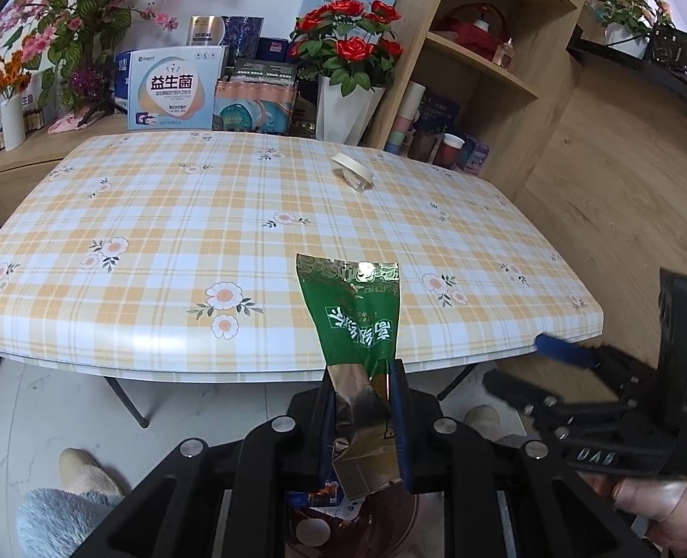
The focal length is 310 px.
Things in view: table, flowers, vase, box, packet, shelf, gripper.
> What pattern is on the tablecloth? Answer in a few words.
Plaid with flowers
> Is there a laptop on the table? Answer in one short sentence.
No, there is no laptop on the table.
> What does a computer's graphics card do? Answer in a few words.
Renders images for display
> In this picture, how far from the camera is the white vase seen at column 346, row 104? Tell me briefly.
Approximately 66.6 cm.
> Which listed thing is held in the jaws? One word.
Packet
